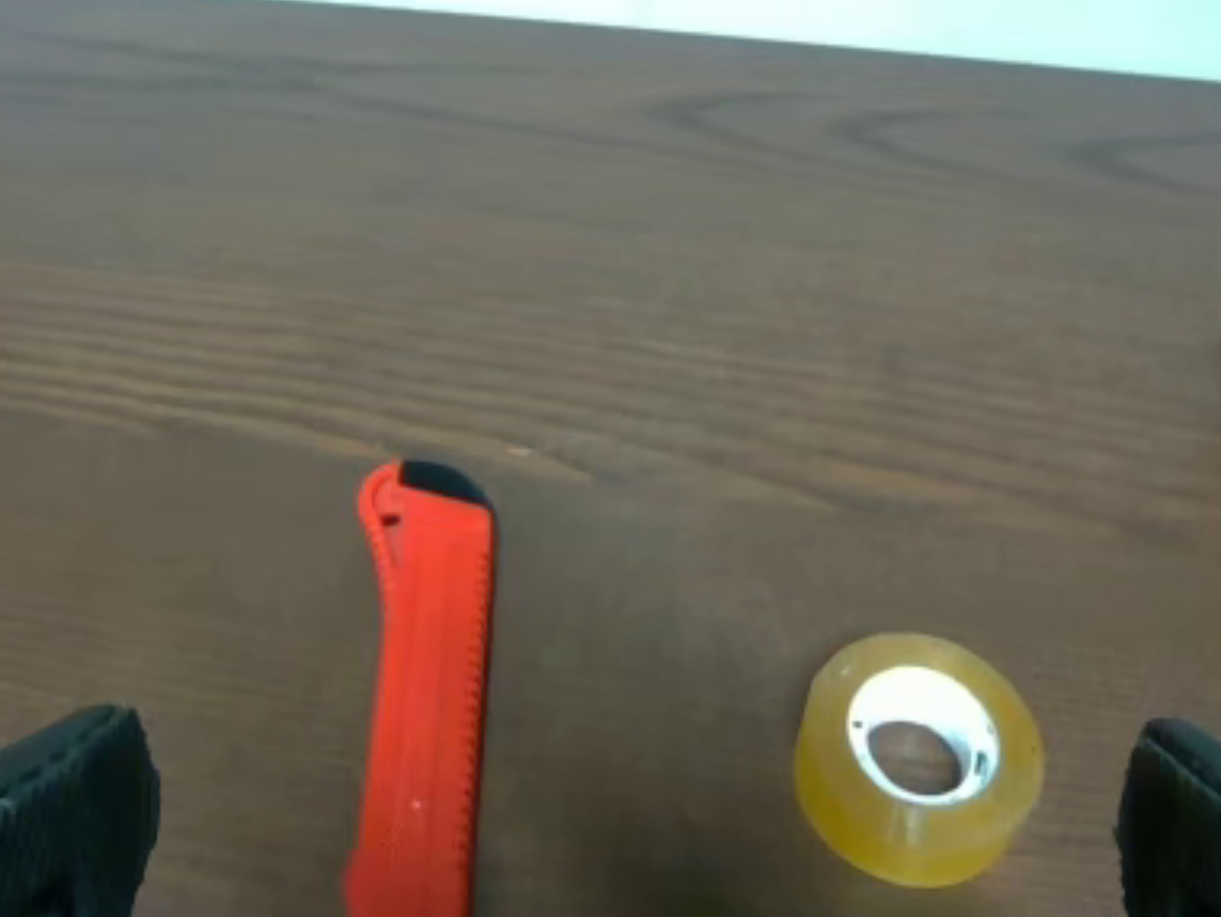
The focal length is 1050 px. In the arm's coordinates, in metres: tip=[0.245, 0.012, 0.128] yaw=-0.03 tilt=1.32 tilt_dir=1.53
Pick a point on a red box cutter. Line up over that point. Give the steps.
Red box cutter: at (424, 511)
Where the gripper would land: below the picture
Gap right in the picture ≈ -0.049 m
Gap up in the picture ≈ 0.145 m
Picture right, in the arm's axes = (cos(yaw), sin(yaw)) = (cos(-0.03), sin(-0.03)) = (1.000, -0.030)
Picture up, in the arm's axes = (-sin(yaw), cos(yaw)) = (0.030, 1.000)
Move = gap right · picture right + gap up · picture up = -0.049 · (1.000, -0.030) + 0.145 · (0.030, 1.000) = (-0.045, 0.146) m
Goal = tip + move = (0.245, 0.012) + (-0.045, 0.146) = (0.200, 0.158) m
Length of the move = √((-0.045)² + 0.146²) = 0.153 m
Lined up already (within 0.02 m)? 0.153 ≥ 0.02, so no
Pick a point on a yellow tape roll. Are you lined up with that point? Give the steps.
Yellow tape roll: at (924, 838)
Where the gripper would land: below the picture
Gap right in the picture ≈ 0.070 m
Gap up in the picture ≈ 0.058 m
Picture right, in the arm's axes = (cos(yaw), sin(yaw)) = (cos(-0.03), sin(-0.03)) = (1.000, -0.030)
Picture up, in the arm's axes = (-sin(yaw), cos(yaw)) = (0.030, 1.000)
Move = gap right · picture right + gap up · picture up = 0.070 · (1.000, -0.030) + 0.058 · (0.030, 1.000) = (0.072, 0.056) m
Goal = tip + move = (0.245, 0.012) + (0.072, 0.056) = (0.317, 0.068) m
Length of the move = √(0.072² + 0.056²) = 0.091 m
Lined up (within 0.02 m)? 0.091 ≥ 0.02, so no
